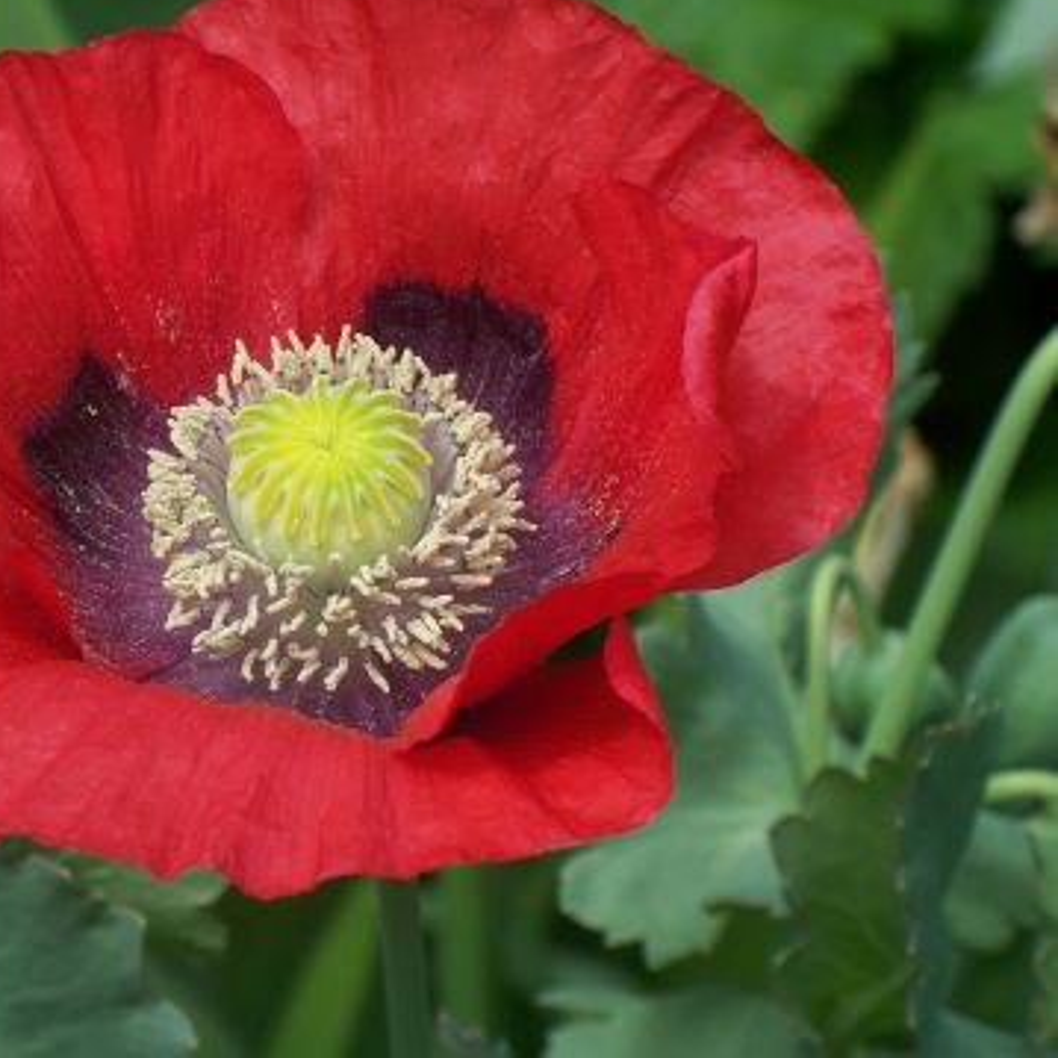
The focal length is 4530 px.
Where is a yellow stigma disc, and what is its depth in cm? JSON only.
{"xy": [328, 478], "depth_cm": 44.4}
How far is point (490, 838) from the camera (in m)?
0.380
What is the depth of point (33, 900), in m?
0.424
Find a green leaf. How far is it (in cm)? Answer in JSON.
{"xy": [708, 791], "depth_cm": 47.7}
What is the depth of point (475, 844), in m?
0.379
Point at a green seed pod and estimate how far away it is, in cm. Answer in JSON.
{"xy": [879, 682], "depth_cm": 47.0}
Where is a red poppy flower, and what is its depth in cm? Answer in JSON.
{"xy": [319, 425], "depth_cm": 44.7}
